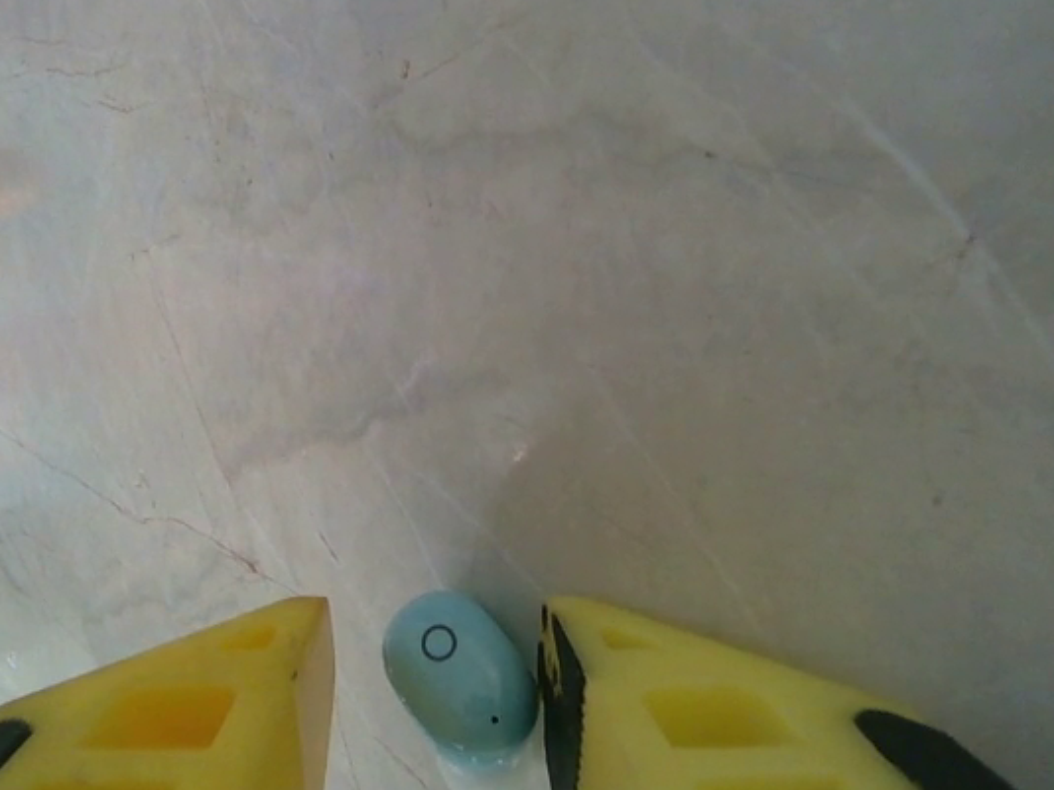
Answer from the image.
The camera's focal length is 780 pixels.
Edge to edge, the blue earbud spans 1.5 centimetres.
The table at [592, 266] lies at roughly 7.9 centimetres from the camera.
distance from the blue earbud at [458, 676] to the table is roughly 5.0 centimetres
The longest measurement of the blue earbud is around 2.1 centimetres.
